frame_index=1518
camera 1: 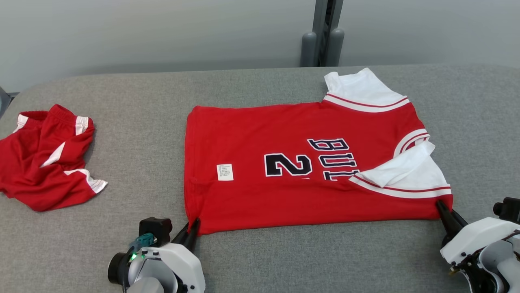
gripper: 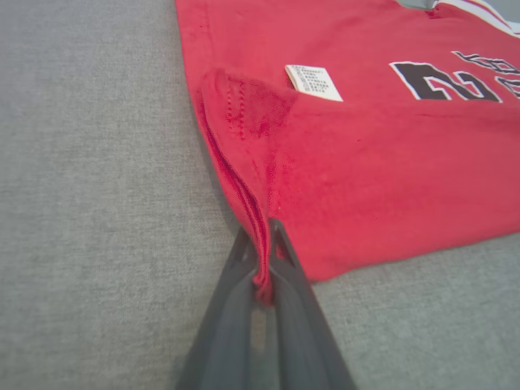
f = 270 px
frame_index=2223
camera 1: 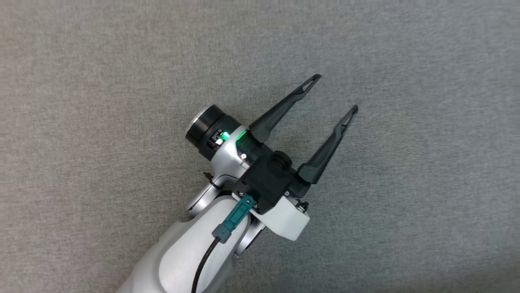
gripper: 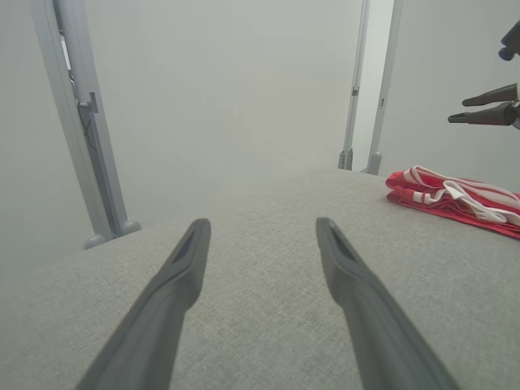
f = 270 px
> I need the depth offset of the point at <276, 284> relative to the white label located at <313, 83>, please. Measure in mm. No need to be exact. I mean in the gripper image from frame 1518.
-75 millimetres.
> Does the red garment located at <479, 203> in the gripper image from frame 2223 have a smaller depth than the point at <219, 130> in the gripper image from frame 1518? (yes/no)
No.
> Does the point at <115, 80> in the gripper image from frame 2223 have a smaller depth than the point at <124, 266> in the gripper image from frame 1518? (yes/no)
No.
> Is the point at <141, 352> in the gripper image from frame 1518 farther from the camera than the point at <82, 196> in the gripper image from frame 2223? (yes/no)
No.
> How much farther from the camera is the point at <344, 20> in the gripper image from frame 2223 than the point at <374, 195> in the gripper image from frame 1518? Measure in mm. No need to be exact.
806 millimetres.
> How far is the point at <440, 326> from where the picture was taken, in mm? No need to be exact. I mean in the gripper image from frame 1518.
97 millimetres.
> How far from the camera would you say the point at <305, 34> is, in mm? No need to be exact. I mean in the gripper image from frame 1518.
182 millimetres.
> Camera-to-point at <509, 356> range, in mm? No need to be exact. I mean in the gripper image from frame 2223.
139 millimetres.
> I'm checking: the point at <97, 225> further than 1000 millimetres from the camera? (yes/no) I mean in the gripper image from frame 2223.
No.
